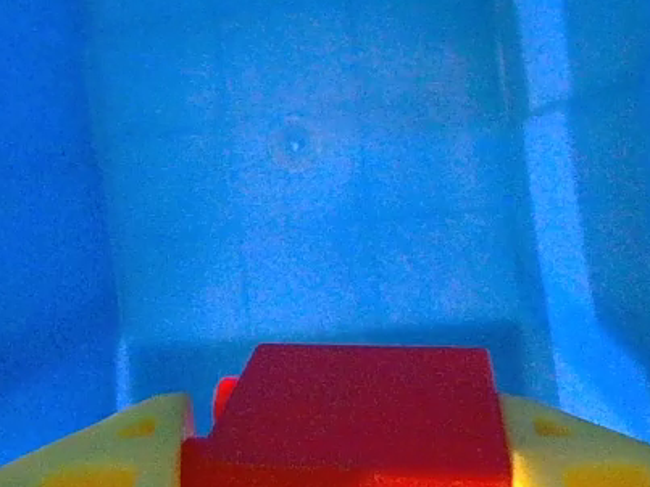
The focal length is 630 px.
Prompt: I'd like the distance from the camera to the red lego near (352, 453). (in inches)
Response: Estimated at 3.1in.

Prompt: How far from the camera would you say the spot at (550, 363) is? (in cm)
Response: I'd say 18.3cm.

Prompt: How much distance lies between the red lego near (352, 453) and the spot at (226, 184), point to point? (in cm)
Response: About 12.8cm apart.

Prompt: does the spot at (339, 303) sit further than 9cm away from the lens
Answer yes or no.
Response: yes

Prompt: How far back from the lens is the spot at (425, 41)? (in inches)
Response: About 7.1in from the camera.

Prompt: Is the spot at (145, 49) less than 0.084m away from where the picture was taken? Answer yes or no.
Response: no

